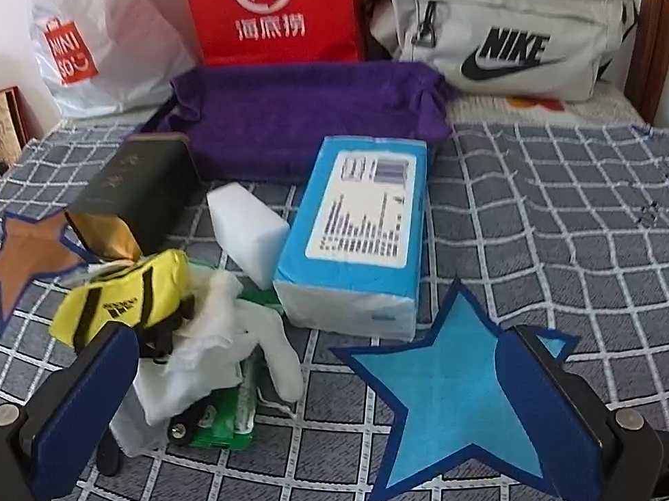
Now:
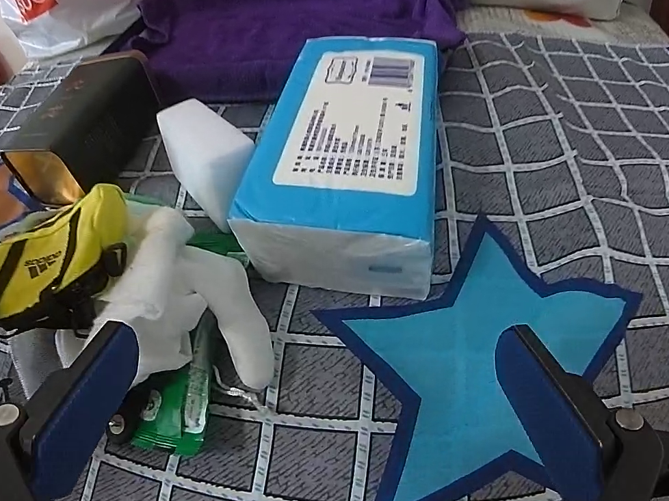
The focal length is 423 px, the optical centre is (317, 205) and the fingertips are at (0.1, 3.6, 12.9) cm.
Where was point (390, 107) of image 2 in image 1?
[389, 200]
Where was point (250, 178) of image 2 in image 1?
[288, 252]
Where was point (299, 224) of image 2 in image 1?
[325, 286]
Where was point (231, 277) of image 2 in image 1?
[272, 322]
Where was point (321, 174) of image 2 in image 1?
[340, 251]
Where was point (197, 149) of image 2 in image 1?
[246, 227]
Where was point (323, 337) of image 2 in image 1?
[338, 367]
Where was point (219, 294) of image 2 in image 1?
[264, 334]
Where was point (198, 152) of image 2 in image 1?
[246, 229]
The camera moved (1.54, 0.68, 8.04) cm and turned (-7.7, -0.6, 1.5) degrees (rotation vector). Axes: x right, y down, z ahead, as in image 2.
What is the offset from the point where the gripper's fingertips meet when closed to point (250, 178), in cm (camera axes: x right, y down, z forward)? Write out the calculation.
Same point in image 1: (288, 252)
Lens distortion: small
Without the rotation = (288, 252) rotated by (7.7, 0.6, -1.5) degrees = (293, 196)
Shift in x = 293 - 250 = 43 px
Pixels from centre = 293 - 317 = -24 px
Depth = (focal length * move right - pixels from centre * move ahead) / shift = (423 * 1.54 - (-24) * 8.04) / 43 = (651.42 - (-192.96)) / 43 = 844.38 / 43 = 19.6 cm
Right of the camera = (x - centre x) * depth / focal length = (250 - 317) * 19.6 / 423 = -3.1 cm
Down from the camera = (y - centre y) * depth / focal length = (178 - 205) * 19.6 / 423 = -1.3 cm
Offset = (right, down, depth) - fingertips = (-3.1, -1.3, 19.6) - (0.1, 3.6, 12.9) = (-3.2, -4.9, 6.7) cm
If I closed now, would that point be between the fingertips? no
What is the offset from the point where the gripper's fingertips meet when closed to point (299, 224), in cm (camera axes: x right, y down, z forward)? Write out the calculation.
Same point in image 1: (325, 286)
Lens distortion: small
Without the rotation = (325, 286) rotated by (7.7, 0.6, -1.5) degrees = (331, 228)
Shift in x = 331 - 299 = 32 px
Pixels from centre = 331 - 317 = 14 px
Depth = (focal length * move right - pixels from centre * move ahead) / shift = (423 * 1.54 - 14 * 8.04) / 32 = (651.42 - 112.56) / 32 = 538.86 / 32 = 16.8 cm
Right of the camera = (x - centre x) * depth / focal length = (299 - 317) * 16.8 / 423 = -0.7 cm
Down from the camera = (y - centre y) * depth / focal length = (224 - 205) * 16.8 / 423 = 0.8 cm
Offset = (right, down, depth) - fingertips = (-0.7, 0.8, 16.8) - (0.1, 3.6, 12.9) = (-0.8, -2.8, 3.9) cm
If I closed now, would that point be between the fingertips? no
